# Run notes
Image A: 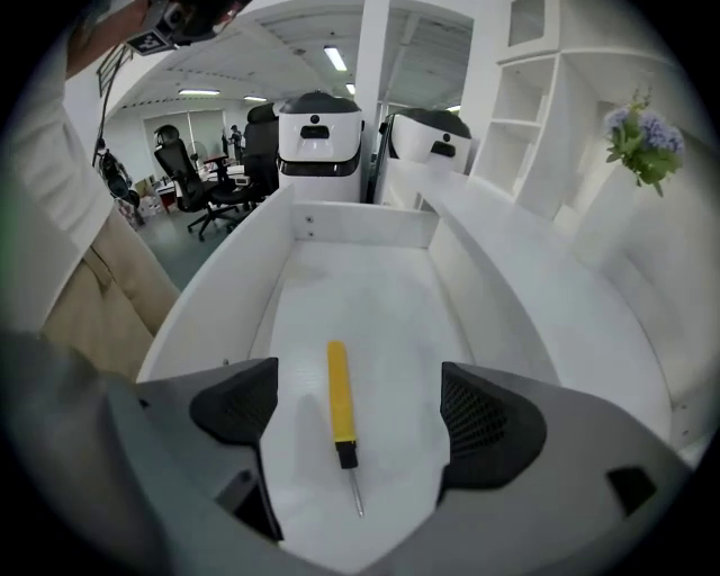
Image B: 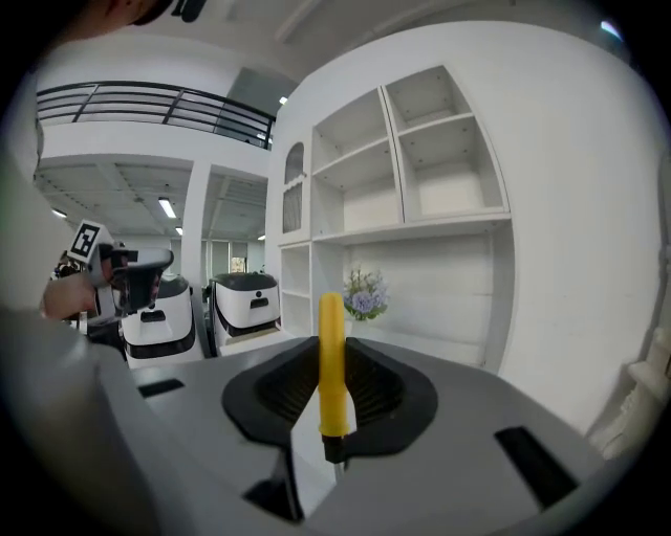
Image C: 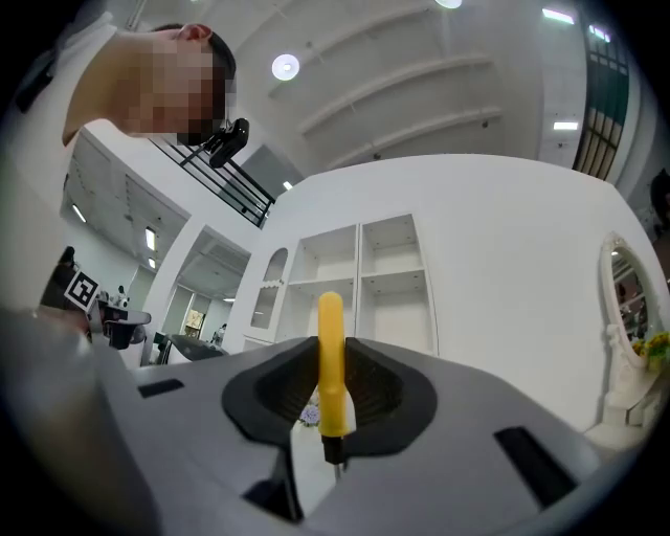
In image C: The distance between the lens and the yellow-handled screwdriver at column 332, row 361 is 10.0 centimeters.
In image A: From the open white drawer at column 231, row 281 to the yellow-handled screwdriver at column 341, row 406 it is 15.7 centimeters.
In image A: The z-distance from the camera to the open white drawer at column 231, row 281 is 14.2 centimeters.
